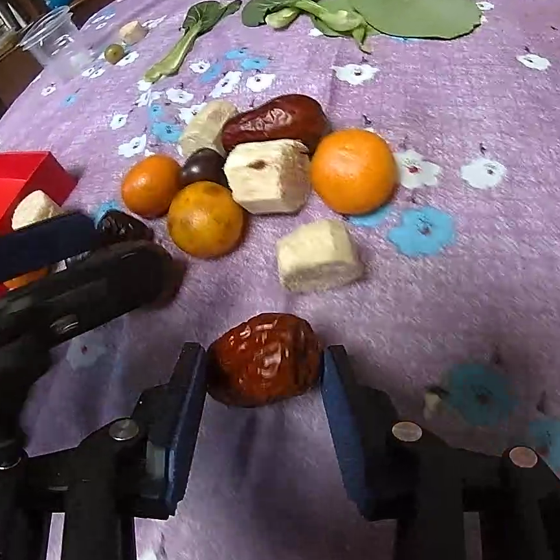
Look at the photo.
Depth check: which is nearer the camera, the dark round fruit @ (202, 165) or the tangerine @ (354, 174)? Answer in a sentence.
It's the tangerine.

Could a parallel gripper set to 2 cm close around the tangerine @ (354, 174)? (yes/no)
no

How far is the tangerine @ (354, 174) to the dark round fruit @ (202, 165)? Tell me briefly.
Estimated: 7.3 cm.

